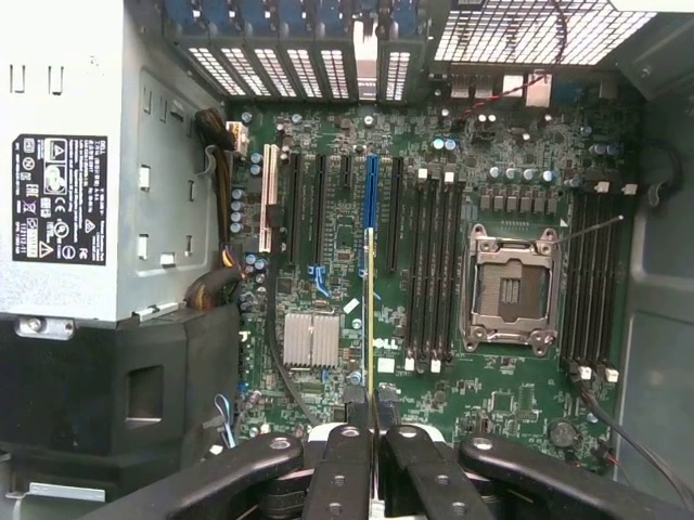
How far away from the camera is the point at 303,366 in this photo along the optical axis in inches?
13.97

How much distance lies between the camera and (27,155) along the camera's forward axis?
21.2cm

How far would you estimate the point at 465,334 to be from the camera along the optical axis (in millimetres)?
344

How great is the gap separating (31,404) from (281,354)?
176 millimetres

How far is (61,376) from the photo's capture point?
21.5 cm

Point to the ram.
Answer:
(371, 314)

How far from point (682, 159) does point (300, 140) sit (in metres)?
0.274

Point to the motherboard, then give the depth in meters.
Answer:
(510, 402), 0.347 meters

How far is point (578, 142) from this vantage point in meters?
0.333

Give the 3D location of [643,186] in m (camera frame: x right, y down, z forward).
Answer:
(0.229, -0.060, 0.325)

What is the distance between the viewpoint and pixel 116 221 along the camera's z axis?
0.212 m

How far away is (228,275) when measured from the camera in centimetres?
29.7

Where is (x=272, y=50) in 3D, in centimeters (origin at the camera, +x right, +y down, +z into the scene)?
(-4.4, -12.8, 25.3)

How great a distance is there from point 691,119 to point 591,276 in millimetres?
124

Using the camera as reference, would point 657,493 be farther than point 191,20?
Yes

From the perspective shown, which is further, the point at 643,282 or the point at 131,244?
the point at 643,282

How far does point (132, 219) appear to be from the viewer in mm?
226

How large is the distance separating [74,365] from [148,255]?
6.8 cm

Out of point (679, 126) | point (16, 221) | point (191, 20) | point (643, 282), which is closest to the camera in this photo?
point (16, 221)
